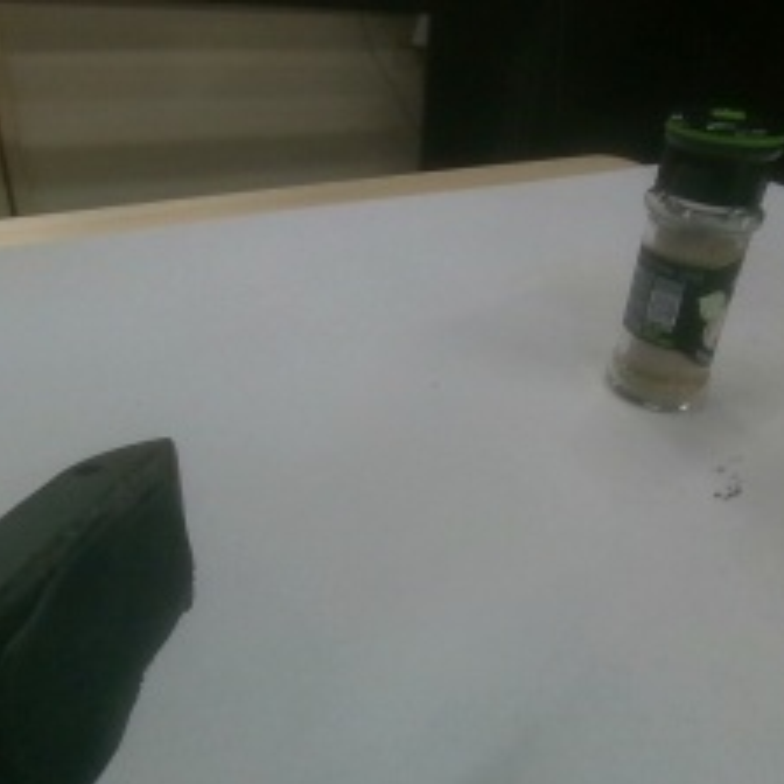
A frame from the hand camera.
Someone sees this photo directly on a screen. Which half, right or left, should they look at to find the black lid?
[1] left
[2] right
2
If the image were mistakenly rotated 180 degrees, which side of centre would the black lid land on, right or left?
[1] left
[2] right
1
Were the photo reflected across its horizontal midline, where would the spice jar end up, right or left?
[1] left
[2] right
2
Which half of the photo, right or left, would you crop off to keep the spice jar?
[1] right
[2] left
2
